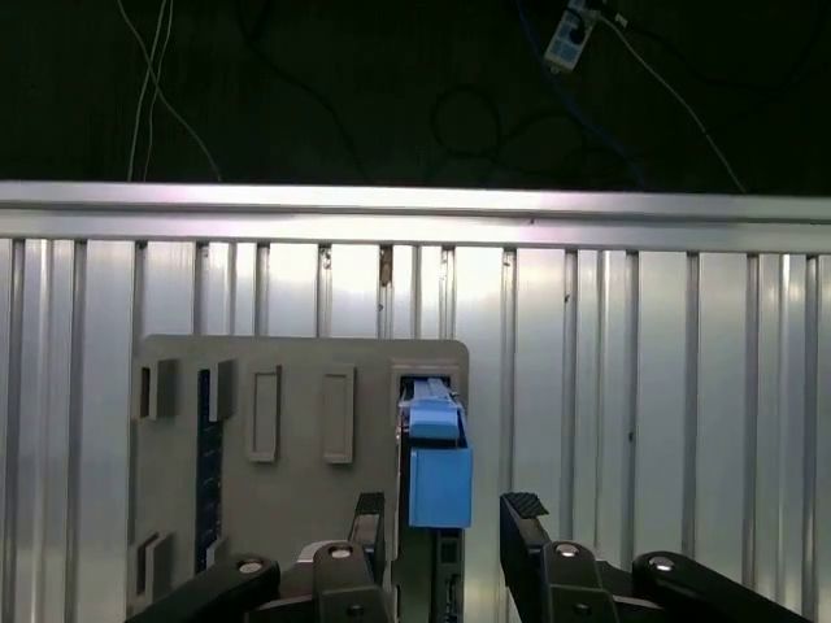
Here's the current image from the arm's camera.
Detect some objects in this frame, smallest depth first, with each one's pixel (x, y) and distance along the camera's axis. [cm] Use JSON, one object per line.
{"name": "blue plastic clip", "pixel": [440, 484], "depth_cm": 17.1}
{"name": "gray plastic panel", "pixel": [268, 447], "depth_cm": 31.4}
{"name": "white power strip", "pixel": [561, 55], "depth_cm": 116.9}

